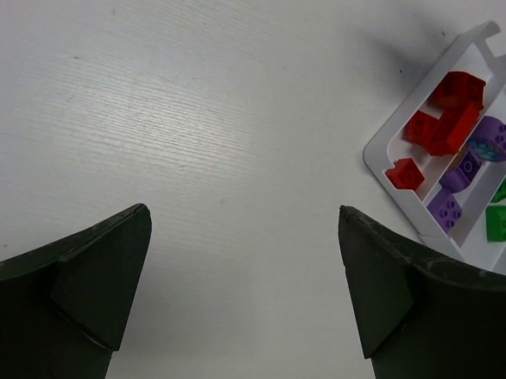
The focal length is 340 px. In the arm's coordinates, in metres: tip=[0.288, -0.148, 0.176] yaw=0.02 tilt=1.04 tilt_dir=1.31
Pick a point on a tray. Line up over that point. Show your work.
Tray: pixel (381, 150)
Spot straight below the gripper: (169, 209)
Offset right in the picture ≈ 0.210 m
Offset up in the picture ≈ 0.063 m
Picture right, in the arm's axes = (cos(yaw), sin(yaw)) = (cos(0.02), sin(0.02)) = (1.000, 0.020)
Picture up, in the arm's axes = (-sin(yaw), cos(yaw)) = (-0.020, 1.000)
Move = offset right · picture right + offset up · picture up = 0.210 · (1.000, 0.020) + 0.063 · (-0.020, 1.000) = (0.209, 0.067) m
New position = tip + move = (0.288, -0.148) + (0.209, 0.067) = (0.497, -0.081) m
Distance to move = √(0.209² + 0.067²) = 0.219 m
Lined up to begin with (within 0.02 m)? 0.219 ≥ 0.02, so no
